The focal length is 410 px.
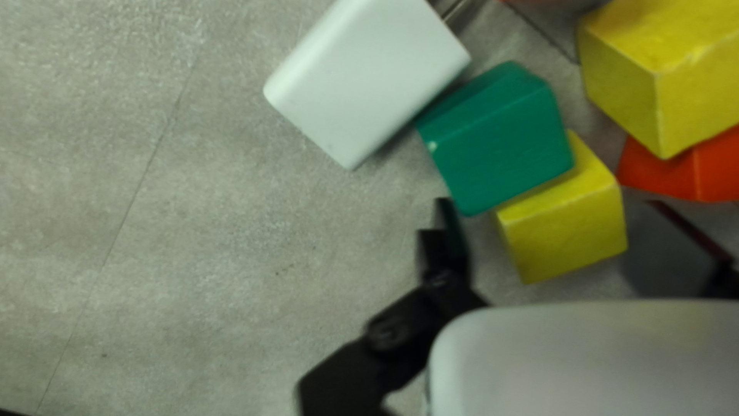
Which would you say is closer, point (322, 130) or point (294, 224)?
point (322, 130)

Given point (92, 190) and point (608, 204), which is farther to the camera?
point (92, 190)

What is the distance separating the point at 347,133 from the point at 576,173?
81mm

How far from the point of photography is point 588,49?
138 millimetres

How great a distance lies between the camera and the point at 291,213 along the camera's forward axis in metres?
0.17

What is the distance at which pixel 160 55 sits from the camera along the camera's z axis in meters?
0.14

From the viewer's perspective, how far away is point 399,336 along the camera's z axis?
0.329 feet

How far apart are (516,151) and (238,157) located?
0.10 meters

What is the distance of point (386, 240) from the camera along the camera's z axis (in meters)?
0.18

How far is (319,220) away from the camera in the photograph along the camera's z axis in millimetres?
177

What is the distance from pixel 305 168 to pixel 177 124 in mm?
49

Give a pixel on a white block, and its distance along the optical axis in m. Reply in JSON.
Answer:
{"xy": [366, 77], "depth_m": 0.121}

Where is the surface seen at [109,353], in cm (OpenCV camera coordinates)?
(-13.2, 7.4, 21.0)

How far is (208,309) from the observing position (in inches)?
7.83

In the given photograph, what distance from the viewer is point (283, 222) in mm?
176

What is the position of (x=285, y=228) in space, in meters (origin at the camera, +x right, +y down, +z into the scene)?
(-0.036, 0.008, 0.177)

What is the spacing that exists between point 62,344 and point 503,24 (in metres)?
0.24

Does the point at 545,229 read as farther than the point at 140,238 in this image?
No
